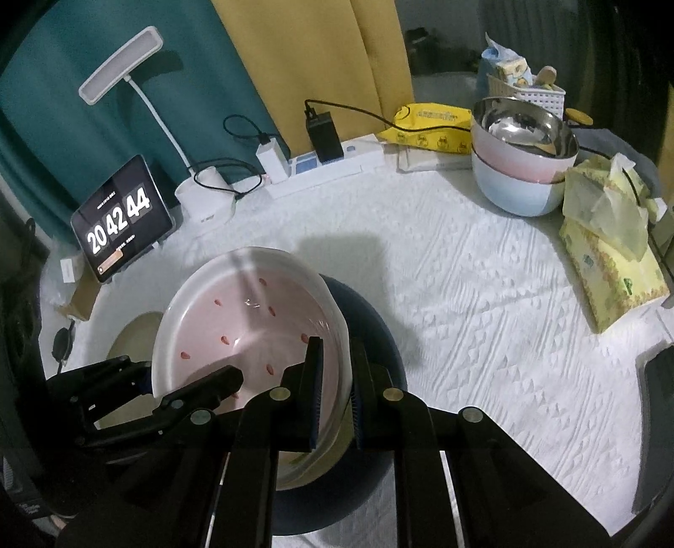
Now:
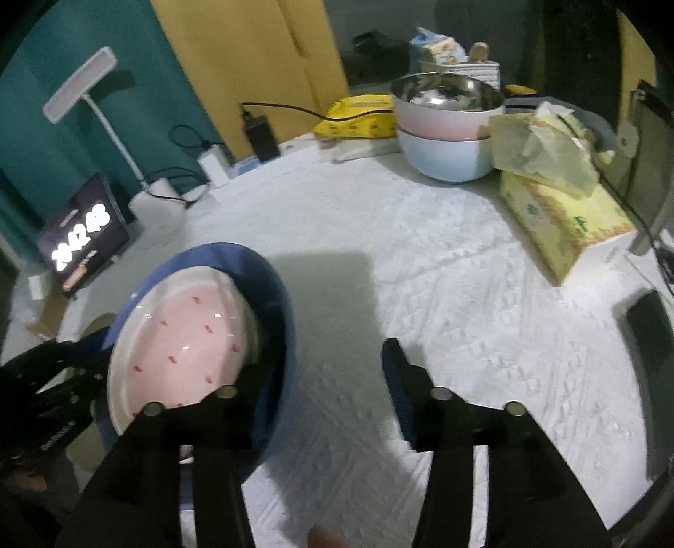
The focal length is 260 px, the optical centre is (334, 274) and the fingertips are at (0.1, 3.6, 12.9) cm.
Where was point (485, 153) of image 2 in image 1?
[554, 196]
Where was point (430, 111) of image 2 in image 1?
[512, 150]
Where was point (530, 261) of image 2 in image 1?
[578, 306]
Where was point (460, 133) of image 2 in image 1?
[537, 176]
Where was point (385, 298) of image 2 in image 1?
[454, 329]
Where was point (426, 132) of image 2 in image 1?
[505, 169]
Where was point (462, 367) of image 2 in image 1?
[513, 400]
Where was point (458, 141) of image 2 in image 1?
[533, 182]
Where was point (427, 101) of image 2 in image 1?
[503, 127]
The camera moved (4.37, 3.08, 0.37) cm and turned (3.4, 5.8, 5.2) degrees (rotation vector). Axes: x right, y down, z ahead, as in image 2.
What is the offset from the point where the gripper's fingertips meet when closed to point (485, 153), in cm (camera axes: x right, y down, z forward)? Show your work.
In image 1: (554, 196)
Lens distortion: too large to triangulate
Estimated depth: about 19.2 cm
Right of the camera: about 14.0 cm
Down from the camera: about -11.2 cm
From the fingertips = (right, down, depth) - fingertips = (14.0, -11.2, 19.2) - (0.1, 3.6, 12.9) = (13.9, -14.8, 6.3) cm
Is that point where the fingertips would close? no
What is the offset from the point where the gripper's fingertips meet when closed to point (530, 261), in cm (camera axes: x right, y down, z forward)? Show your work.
In image 1: (578, 306)
Lens distortion: too large to triangulate
Estimated depth: about 17.3 cm
Right of the camera: about 16.6 cm
Down from the camera: about -1.2 cm
From the fingertips = (right, down, depth) - fingertips = (16.6, -1.2, 17.3) - (0.1, 3.6, 12.9) = (16.5, -4.8, 4.4) cm
Is that point where the fingertips would close? no
